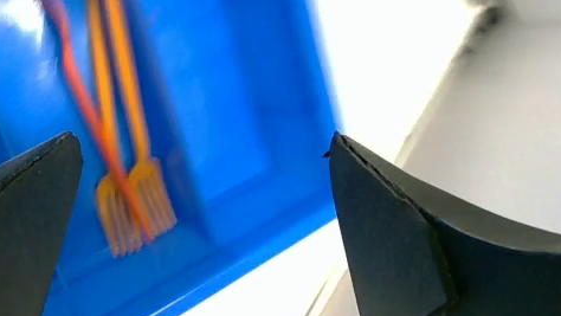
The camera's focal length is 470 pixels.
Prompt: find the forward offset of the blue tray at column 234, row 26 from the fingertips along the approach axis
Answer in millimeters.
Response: Approximately 155 millimeters.

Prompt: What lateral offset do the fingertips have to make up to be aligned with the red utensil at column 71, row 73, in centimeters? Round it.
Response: From here, 8 centimeters to the left.

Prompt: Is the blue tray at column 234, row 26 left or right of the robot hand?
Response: right

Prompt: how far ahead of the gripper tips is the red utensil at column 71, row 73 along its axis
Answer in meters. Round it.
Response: Looks like 0.10 meters.

